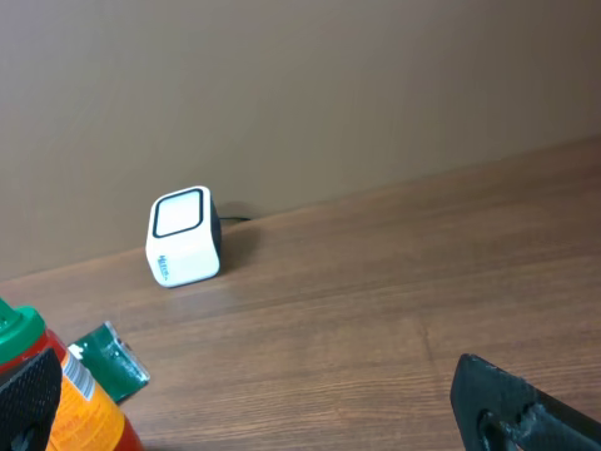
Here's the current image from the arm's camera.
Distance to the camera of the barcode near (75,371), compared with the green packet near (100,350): closer.
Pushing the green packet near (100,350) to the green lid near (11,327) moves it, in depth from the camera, closer
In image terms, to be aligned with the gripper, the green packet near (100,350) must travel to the right.
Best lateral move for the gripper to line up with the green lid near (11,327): left.
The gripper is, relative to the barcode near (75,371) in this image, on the right.
